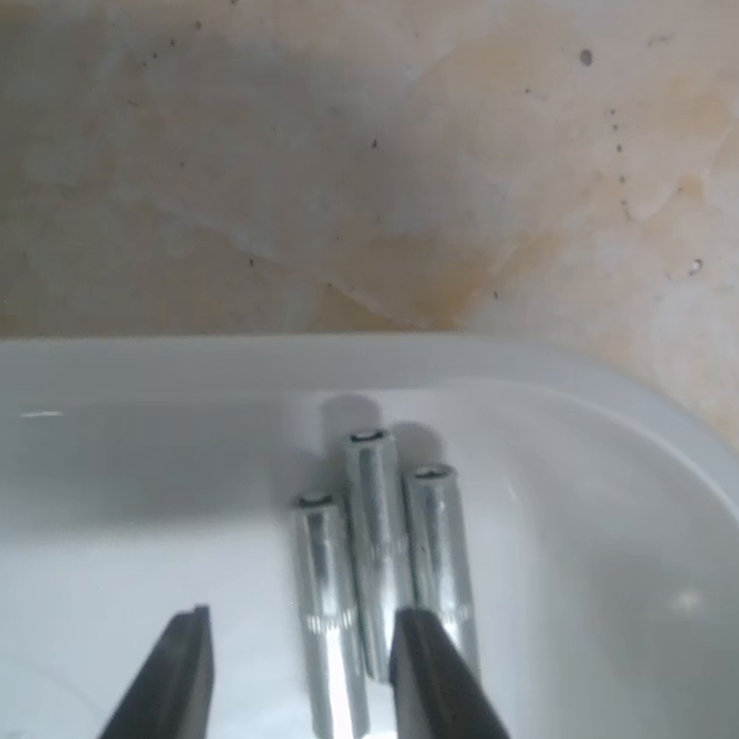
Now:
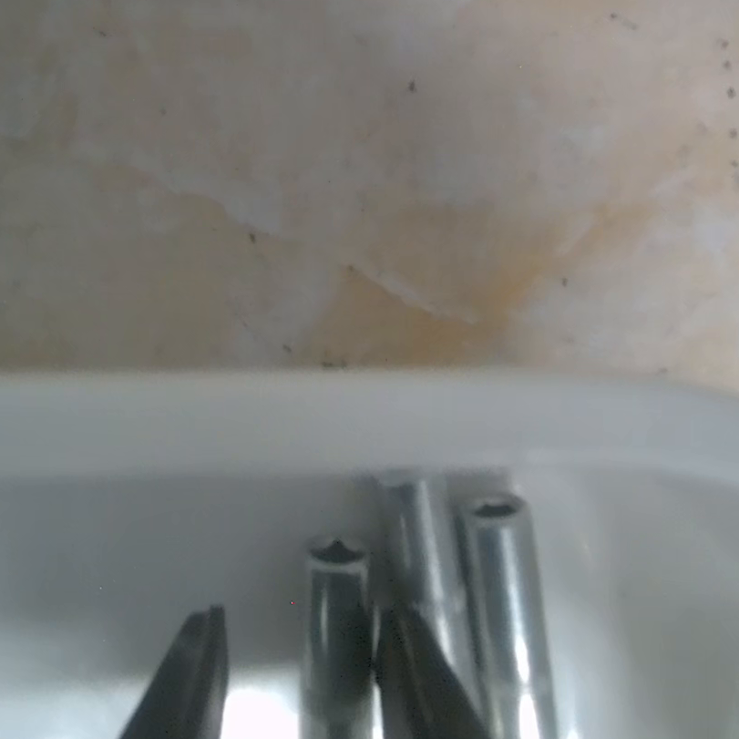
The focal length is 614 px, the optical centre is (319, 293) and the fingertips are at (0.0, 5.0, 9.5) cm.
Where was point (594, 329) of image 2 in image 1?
[520, 331]
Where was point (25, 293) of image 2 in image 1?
[72, 306]
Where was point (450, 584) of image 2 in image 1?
[396, 531]
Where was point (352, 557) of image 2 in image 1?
[324, 501]
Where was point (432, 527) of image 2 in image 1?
[384, 485]
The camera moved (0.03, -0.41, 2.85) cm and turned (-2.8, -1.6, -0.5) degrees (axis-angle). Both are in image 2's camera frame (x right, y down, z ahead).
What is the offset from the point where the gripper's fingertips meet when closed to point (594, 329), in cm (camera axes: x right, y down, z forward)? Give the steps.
Match in image 1: (520, 331)
Lens distortion: small
Corrected for the turn = (520, 331) rotated by (2.8, 1.6, 0.5) degrees = (539, 303)
Disparity in x = 539 − 594 = -55 px
Pixels from centre = 539 − 319 = 220 px
Depth = (focal length × move right − pixels from centre × move ahead) / disparity = (614 × 0.03 − 220 × 2.85) / (-55) = (18.42 − 627) / (-55) = -608.58 / (-55) = 11.1 cm
Right of the camera = (x − centre x) × depth / focal length = (594 − 319) × 11.1 / 614 = 5.0 cm
Down from the camera = (y − centre y) × depth / focal length = (329 − 293) × 11.1 / 614 = 0.7 cm
Offset = (right, down, depth) − fingertips = (5.0, 0.7, 11.1) − (0.0, 5.0, 9.5) = (5.0, -4.3, 1.6) cm
Between the fingers? no
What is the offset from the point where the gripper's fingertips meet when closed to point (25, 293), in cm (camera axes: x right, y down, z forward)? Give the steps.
Match in image 1: (72, 306)
Lens distortion: small
Corrected for the turn = (72, 306) rotated by (2.8, 1.6, 0.5) degrees = (92, 274)
Disparity in x = 92 − 25 = 67 px
Pixels from centre = 92 − 319 = -227 px
Depth = (focal length × move right − pixels from centre × move ahead) / disparity = (614 × 0.03 − (-227) × 2.85) / 67 = (18.42 − (-646.95)) / 67 = 665.37 / 67 = 9.9 cm
Right of the camera = (x − centre x) × depth / focal length = (25 − 319) × 9.9 / 614 = -4.7 cm
Down from the camera = (y − centre y) × depth / focal length = (293 − 293) × 9.9 / 614 = 0.0 cm
Offset = (right, down, depth) − fingertips = (-4.7, 0.0, 9.9) − (0.0, 5.0, 9.5) = (-4.7, -5.0, 0.4) cm
Between the fingers? no
